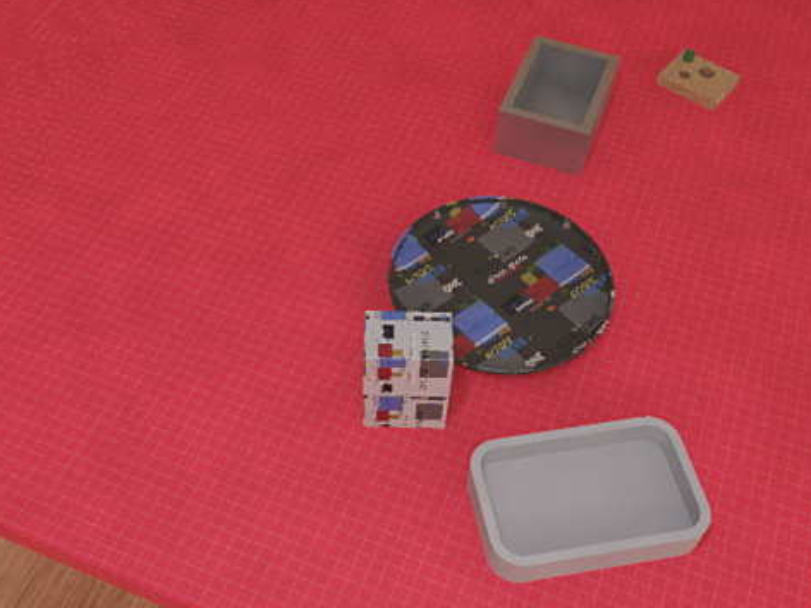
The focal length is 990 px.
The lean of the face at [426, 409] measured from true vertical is 0°.
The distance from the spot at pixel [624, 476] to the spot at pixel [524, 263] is 20 cm.
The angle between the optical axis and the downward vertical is 37°.
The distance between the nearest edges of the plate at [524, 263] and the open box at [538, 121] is 6 cm.
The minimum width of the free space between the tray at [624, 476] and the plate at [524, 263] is 6 cm.
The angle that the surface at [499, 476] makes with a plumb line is 90°.
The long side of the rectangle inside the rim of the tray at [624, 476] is 14 cm.
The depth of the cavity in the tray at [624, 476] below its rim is 2 cm.
